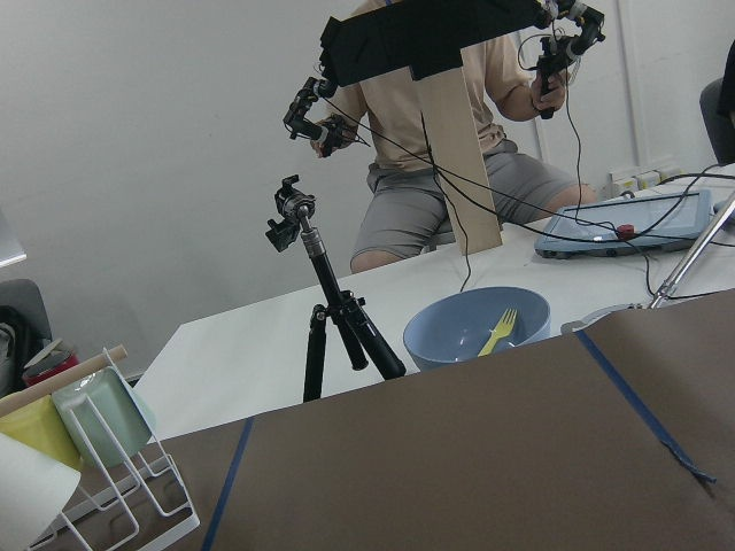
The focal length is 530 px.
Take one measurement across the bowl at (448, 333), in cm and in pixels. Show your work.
True size ≈ 19.4 cm
Edges: (404, 341), (548, 304)
Size in pixels = sqrt((548 - 404)^2 + (341 - 304)^2) = 149 px
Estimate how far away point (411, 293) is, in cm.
108.7
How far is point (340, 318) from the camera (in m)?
0.668
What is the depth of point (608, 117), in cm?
240.3
